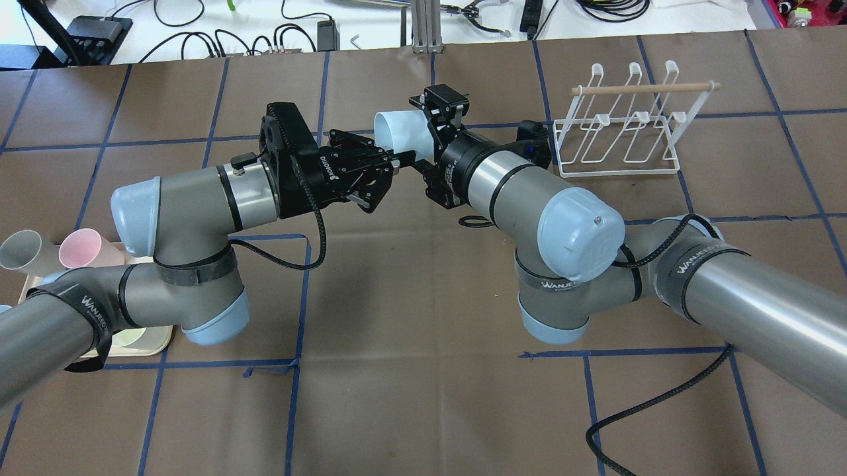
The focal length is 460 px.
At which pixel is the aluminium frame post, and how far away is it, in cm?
(427, 39), 103.7 cm
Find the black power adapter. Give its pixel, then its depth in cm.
(328, 41), 118.9 cm
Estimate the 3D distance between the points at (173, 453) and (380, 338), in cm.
37.8
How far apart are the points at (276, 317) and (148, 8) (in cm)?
105.6
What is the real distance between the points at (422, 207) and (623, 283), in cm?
48.8
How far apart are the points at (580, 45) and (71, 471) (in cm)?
126.8
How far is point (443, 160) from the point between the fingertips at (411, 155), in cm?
8.7
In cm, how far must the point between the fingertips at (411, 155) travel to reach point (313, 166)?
14.0
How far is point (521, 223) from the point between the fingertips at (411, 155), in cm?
22.2
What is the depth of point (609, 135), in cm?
94.4
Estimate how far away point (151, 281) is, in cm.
50.3
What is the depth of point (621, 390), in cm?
74.6
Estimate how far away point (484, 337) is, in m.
0.797
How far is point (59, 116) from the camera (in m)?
1.057
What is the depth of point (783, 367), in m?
0.339
